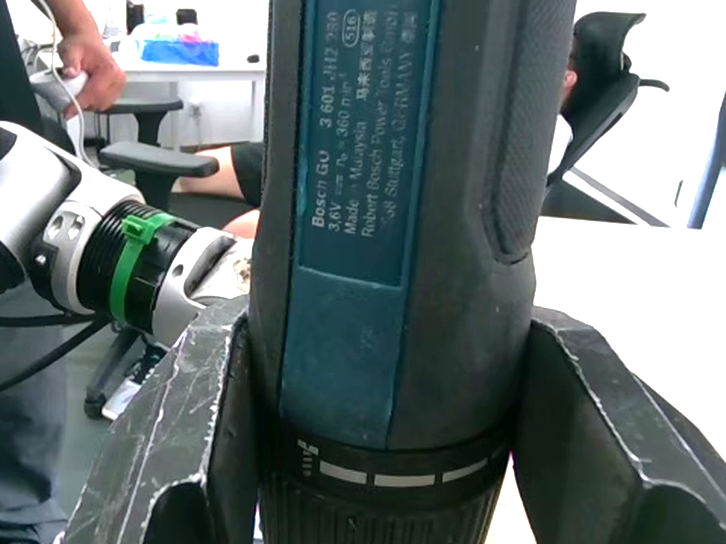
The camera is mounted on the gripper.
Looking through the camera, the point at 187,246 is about 24.6 cm away.
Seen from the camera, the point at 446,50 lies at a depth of 5.8 cm.
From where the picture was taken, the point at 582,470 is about 6.7 cm away.
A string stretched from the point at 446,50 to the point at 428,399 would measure 3.9 cm.
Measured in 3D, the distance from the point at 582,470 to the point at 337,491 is 3.0 cm.
